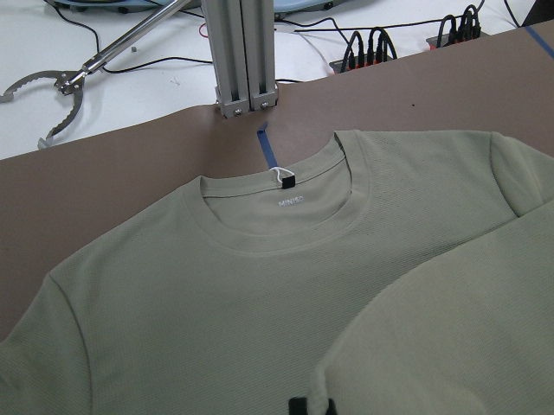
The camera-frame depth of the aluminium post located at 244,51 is 15.7in.
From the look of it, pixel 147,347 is 13.5in from the camera.
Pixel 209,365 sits 13.1in from the camera.
